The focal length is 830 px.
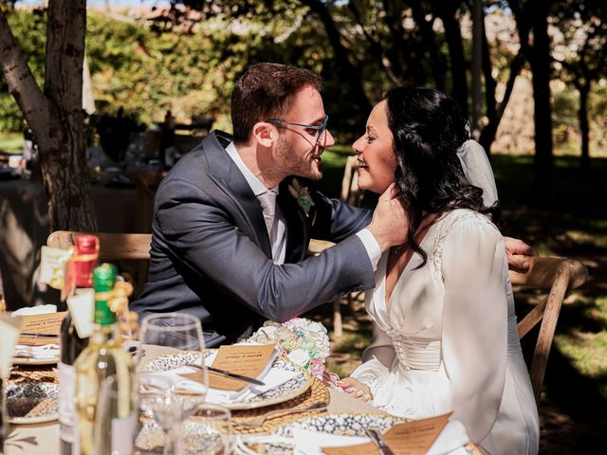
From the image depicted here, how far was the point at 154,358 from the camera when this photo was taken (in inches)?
70.9

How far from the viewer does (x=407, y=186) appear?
248 cm

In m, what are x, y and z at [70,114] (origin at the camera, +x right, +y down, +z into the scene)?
(-1.10, -0.54, 3.93)

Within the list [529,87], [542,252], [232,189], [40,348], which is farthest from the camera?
[529,87]

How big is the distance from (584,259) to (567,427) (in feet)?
14.7

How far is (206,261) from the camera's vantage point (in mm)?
2408

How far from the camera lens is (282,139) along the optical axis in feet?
9.02

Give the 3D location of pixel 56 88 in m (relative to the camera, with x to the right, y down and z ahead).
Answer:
(-1.16, -0.65, 3.90)

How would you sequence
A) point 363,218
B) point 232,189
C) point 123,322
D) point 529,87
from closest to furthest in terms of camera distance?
point 123,322 → point 232,189 → point 363,218 → point 529,87

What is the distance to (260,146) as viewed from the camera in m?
2.77

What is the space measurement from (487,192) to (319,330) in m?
0.90

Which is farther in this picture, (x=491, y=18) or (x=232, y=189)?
(x=491, y=18)

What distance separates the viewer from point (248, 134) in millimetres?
2781

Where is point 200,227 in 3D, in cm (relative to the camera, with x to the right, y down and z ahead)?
(-30, 0, 245)

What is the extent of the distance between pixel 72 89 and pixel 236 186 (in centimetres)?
166

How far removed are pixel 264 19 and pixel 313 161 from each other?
26.4 ft

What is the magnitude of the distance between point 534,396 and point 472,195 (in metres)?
0.64

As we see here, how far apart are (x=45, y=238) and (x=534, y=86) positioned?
8276 millimetres

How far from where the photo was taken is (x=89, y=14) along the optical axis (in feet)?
57.5

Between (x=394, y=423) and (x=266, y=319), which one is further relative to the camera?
(x=266, y=319)

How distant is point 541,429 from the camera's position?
14.8 feet

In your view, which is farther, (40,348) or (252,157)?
(252,157)

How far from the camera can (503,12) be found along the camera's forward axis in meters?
14.0
